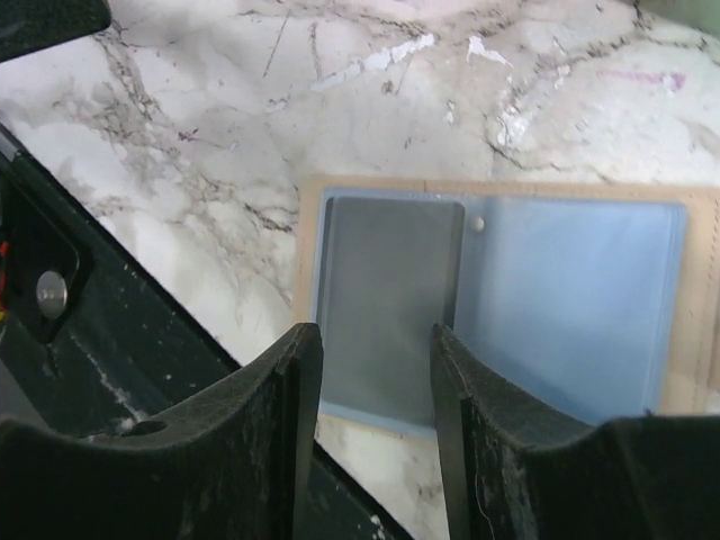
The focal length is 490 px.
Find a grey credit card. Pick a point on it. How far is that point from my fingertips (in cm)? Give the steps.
Where the fingertips would meet: pixel (374, 335), depth ≈ 14.9 cm
Grey credit card: pixel (389, 295), depth ≈ 19.2 cm
Forward = object depth - fingertip depth = 19.2 - 14.9 = 4.3 cm
Right of the fingertips ≈ 0.5 cm
Down from the fingertips ≈ -1.0 cm
Total distance = √(forward² + right² + down²) = √(4.3² + 0.5² + (-1.0)²) = 4.4 cm
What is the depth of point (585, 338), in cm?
16.1
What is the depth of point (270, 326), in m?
0.230
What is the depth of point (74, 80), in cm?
29.3
